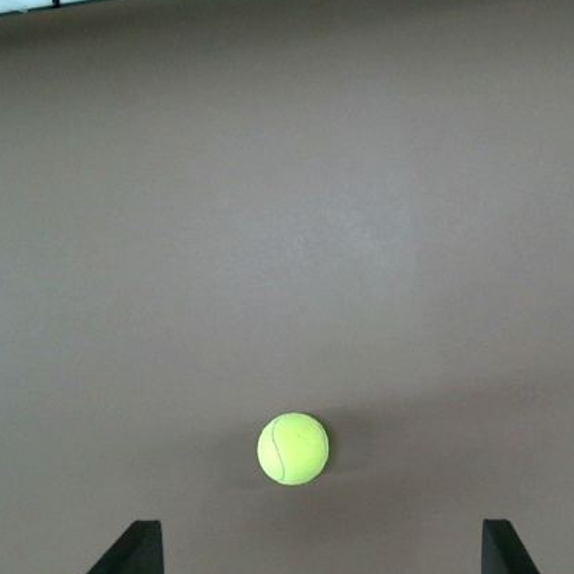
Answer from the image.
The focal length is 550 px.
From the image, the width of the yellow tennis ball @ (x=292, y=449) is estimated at 64 mm.
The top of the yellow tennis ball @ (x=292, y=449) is 55 mm above the table.
